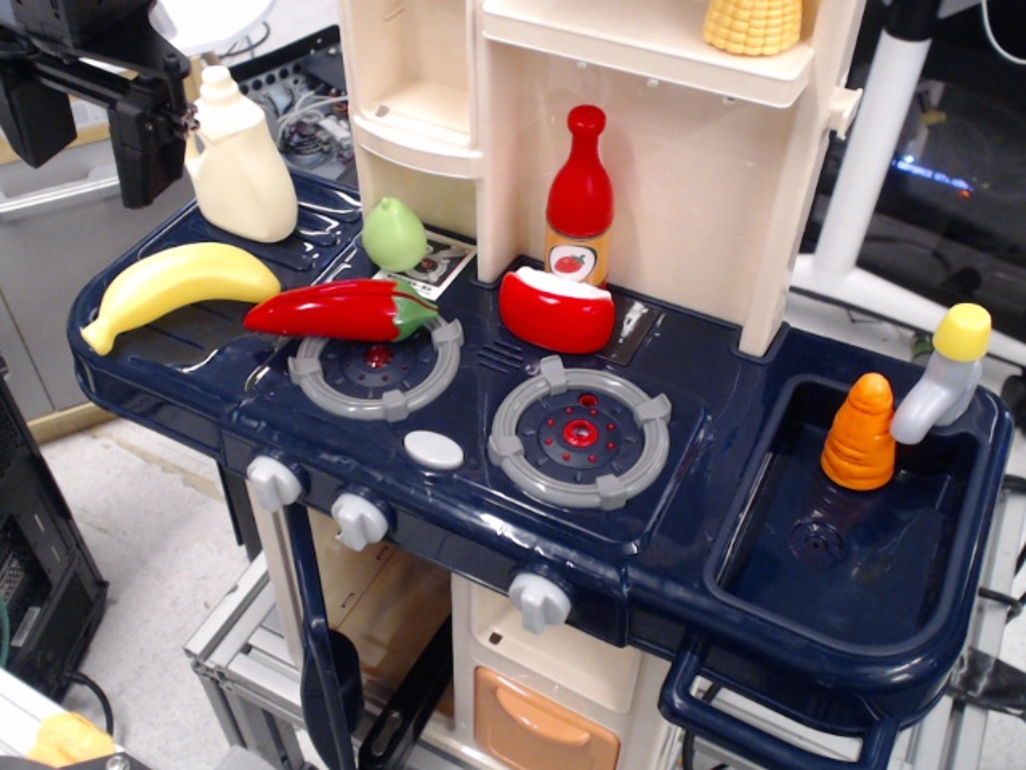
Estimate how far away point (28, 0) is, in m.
0.344
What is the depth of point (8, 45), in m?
0.376
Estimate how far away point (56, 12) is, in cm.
34.3
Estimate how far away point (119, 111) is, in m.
0.360
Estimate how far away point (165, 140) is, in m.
0.395
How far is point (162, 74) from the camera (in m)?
0.350
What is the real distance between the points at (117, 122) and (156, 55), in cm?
3.0
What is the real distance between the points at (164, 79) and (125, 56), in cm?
1.7
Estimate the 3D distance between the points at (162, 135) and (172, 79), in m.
0.031
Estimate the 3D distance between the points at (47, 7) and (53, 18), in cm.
0.4
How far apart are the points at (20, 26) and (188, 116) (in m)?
0.065
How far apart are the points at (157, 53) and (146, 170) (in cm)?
4.6
